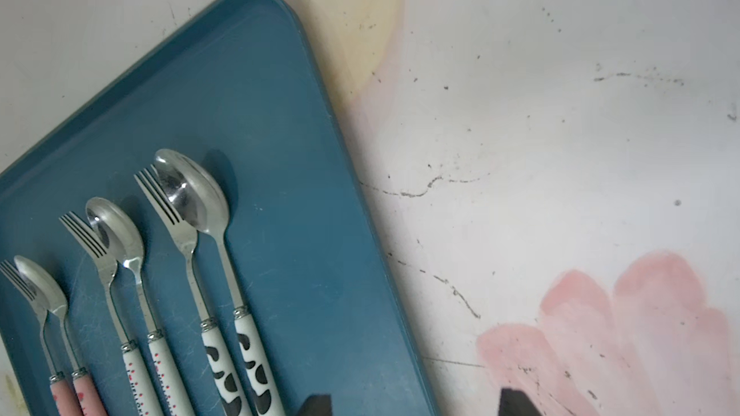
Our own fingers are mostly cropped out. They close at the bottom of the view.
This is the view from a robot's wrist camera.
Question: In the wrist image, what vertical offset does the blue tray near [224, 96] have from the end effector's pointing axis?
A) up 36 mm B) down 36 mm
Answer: A)

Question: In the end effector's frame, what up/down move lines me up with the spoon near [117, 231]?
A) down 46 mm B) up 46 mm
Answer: A)

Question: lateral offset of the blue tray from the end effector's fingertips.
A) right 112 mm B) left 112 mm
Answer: B)

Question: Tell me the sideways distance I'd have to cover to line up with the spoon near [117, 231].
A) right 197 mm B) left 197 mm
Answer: B)

